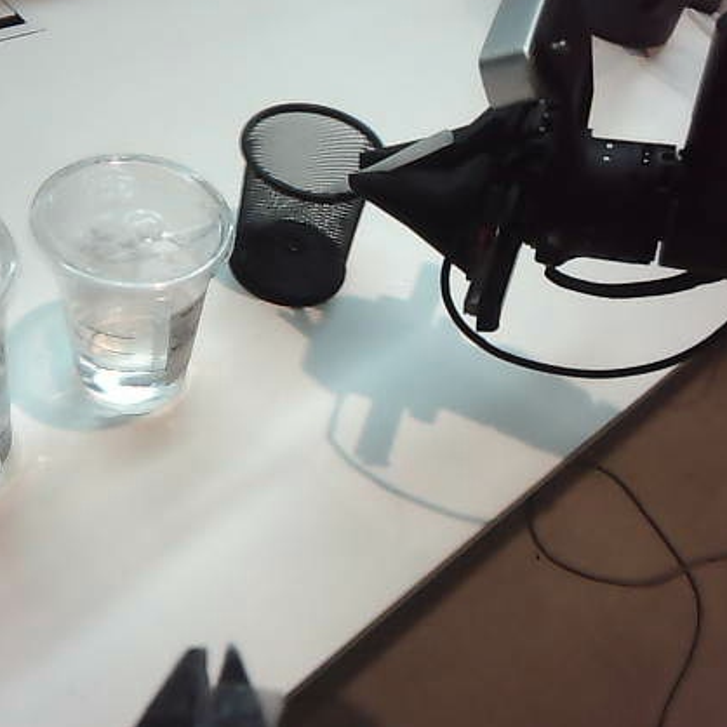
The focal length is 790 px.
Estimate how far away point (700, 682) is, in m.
1.210
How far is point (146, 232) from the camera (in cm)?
37.8
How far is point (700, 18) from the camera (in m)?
0.920
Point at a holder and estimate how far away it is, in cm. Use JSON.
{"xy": [303, 207], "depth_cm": 46.8}
